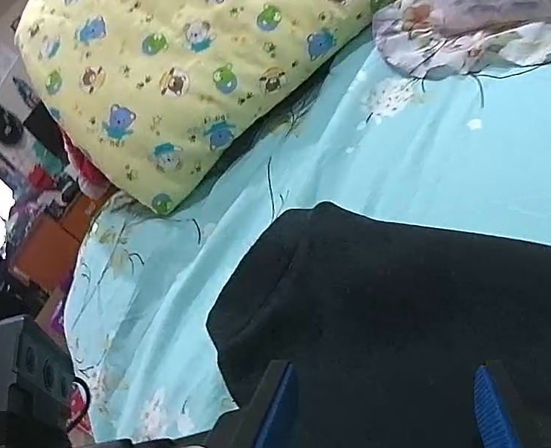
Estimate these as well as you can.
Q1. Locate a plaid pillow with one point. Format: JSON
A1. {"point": null}

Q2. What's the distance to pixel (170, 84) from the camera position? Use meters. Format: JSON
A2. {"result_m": 0.438}

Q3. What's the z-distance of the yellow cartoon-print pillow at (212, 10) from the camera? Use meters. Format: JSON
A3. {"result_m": 0.436}

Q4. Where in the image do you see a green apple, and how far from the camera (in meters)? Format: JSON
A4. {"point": null, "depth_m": null}

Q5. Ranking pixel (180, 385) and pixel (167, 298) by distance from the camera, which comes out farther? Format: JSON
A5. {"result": "pixel (167, 298)"}

